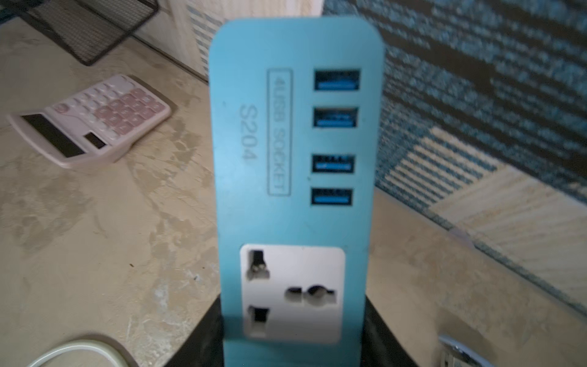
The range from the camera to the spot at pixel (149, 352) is 205 millimeters.
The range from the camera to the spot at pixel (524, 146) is 168 millimeters.
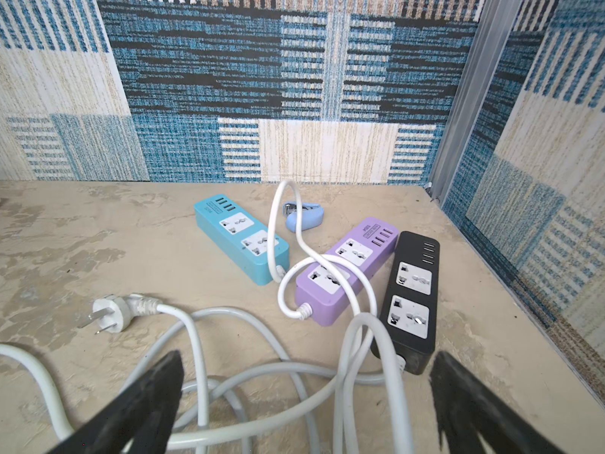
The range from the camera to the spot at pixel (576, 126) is 282 millimeters.
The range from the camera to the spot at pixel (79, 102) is 426 millimeters.
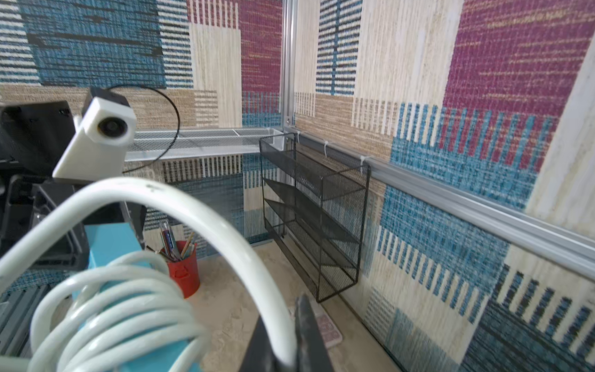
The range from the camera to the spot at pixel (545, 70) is 280 millimeters.
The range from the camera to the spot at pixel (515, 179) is 325 millimeters.
